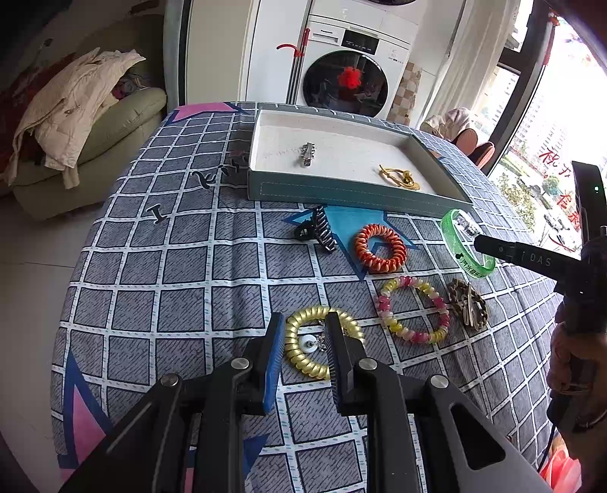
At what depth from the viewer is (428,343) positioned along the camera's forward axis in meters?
0.159

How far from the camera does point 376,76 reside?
979 mm

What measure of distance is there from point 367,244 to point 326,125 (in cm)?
26.4

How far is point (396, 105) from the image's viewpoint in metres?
1.178

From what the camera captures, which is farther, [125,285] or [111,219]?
[111,219]

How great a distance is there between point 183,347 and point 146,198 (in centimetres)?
17.4

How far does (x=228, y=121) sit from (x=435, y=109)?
1.296 m

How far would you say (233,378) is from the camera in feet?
0.223

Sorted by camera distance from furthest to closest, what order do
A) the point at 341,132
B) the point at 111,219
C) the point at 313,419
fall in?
1. the point at 341,132
2. the point at 111,219
3. the point at 313,419

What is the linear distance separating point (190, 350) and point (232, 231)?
0.108m

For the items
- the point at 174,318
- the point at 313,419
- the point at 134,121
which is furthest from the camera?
the point at 134,121

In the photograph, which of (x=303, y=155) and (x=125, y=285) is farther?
(x=303, y=155)

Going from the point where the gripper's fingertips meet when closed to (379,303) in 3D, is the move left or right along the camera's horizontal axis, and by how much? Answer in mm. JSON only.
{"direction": "right", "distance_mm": 59}

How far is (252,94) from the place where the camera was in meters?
1.078

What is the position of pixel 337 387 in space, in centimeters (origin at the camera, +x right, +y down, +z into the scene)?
(1.1, 4.3, 7.0)

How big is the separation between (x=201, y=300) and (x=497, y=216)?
1.643ft

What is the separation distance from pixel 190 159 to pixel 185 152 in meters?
0.029

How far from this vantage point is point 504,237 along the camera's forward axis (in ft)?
0.990

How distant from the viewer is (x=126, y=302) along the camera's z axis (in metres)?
0.141

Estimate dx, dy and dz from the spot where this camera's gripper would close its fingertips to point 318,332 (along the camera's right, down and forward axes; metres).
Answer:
(0.009, 0.016, 0.026)

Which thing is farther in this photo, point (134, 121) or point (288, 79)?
point (288, 79)

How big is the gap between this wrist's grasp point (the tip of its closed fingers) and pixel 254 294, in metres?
0.050

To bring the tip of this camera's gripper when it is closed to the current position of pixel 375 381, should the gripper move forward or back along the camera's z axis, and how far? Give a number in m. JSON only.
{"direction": "back", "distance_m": 0.064}

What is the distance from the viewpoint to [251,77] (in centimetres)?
98.7

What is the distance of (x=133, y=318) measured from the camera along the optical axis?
0.447 ft

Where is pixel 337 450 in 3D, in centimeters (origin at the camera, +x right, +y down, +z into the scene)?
(2.0, 11.8, 10.8)

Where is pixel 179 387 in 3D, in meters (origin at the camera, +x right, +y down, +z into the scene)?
(-0.042, 0.043, 0.061)
